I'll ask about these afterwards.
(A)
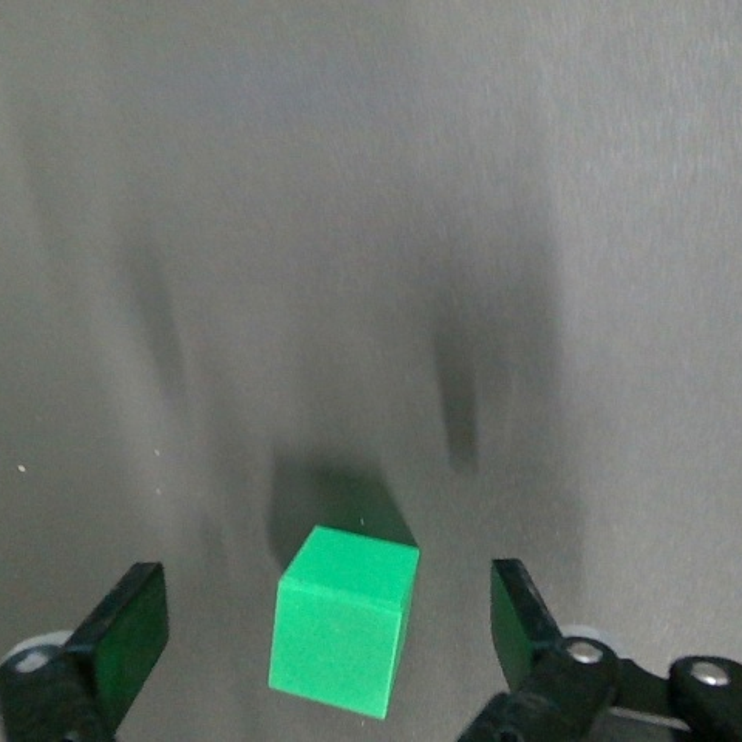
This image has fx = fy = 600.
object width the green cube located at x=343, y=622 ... 1.4 in.
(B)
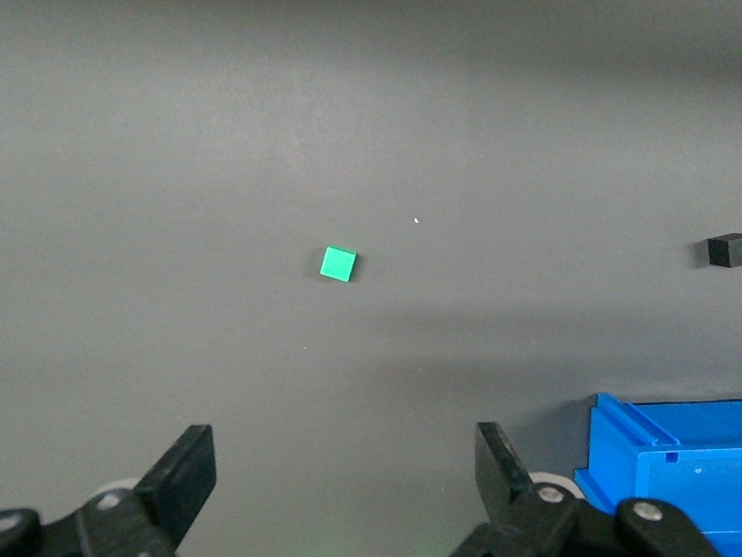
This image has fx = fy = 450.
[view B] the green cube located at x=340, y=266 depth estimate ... 22.6 in.
